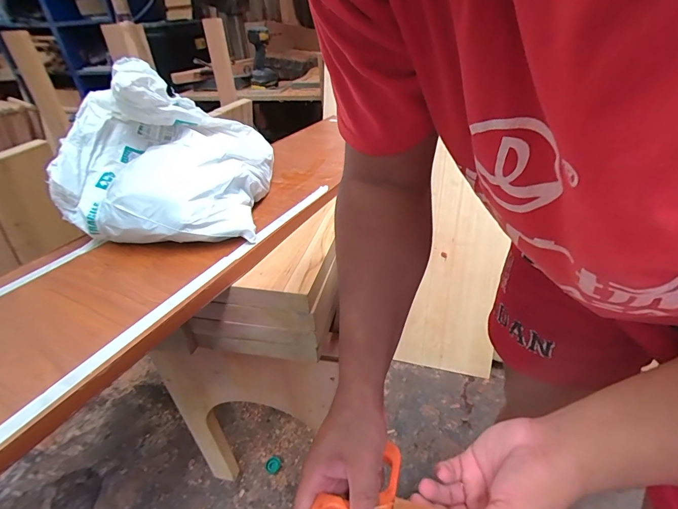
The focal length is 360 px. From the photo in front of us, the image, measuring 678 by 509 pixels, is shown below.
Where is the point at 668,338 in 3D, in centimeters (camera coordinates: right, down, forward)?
(29.0, 7.4, 31.4)

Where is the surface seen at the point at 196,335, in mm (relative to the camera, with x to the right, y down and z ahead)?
(-215, 122, 537)

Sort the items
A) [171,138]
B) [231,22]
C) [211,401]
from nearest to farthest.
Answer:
[171,138], [211,401], [231,22]

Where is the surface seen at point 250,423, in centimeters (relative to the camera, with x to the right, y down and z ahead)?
(-26.6, 50.4, 106.7)

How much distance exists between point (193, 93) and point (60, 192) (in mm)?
1452

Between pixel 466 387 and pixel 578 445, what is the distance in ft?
3.023

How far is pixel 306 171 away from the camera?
0.748 m

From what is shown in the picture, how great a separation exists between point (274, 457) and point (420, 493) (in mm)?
782

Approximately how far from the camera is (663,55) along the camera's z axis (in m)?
0.137

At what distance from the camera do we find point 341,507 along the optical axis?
300 mm

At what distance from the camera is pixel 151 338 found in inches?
14.82

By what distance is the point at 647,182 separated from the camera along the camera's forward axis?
6.45 inches

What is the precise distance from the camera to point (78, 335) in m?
0.370

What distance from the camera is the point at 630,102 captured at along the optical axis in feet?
0.501

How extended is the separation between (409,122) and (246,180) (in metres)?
0.332

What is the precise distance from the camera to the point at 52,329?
384mm

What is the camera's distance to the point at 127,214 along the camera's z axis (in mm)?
481

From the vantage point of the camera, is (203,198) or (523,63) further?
(203,198)

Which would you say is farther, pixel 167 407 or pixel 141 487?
pixel 167 407

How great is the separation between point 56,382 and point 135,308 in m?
0.099

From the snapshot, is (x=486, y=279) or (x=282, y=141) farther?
(x=486, y=279)

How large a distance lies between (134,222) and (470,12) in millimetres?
459

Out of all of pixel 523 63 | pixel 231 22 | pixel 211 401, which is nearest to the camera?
pixel 523 63
